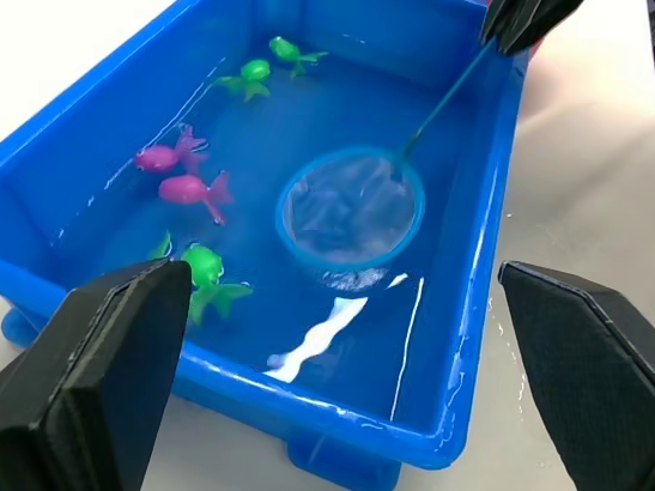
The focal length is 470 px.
Seen from the camera, the spot at pixel (632, 392) lies at a depth of 6 centimetres.
Seen from the camera, the spot at pixel (443, 442) lies at a depth of 13 centimetres.
Seen from the camera, the spot at pixel (571, 116) lies at a depth of 36 centimetres.
Seen from the camera, the spot at pixel (193, 133) lies at a depth of 27 centimetres.
Seen from the camera, the spot at pixel (150, 214) lies at a depth of 23 centimetres.
Seen from the camera, the spot at pixel (599, 126) lies at a depth of 36 centimetres.
